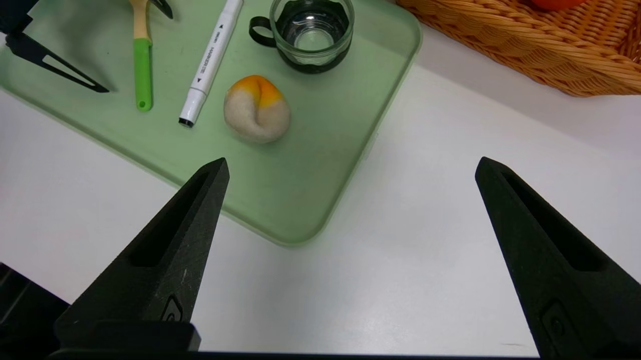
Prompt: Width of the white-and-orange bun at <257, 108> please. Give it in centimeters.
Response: 6.0 centimeters.

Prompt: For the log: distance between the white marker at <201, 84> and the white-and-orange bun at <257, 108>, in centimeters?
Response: 7.5 centimeters.

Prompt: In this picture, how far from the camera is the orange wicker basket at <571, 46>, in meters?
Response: 0.241 meters.

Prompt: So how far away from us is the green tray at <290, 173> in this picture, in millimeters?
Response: 317 millimeters.

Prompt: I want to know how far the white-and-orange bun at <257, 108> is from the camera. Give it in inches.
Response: 11.4 inches.

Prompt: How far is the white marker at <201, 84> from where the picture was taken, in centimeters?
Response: 31.8 centimeters.

